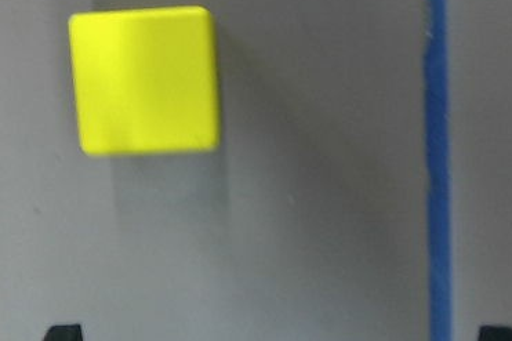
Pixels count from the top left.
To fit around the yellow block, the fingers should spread 0.051 m.
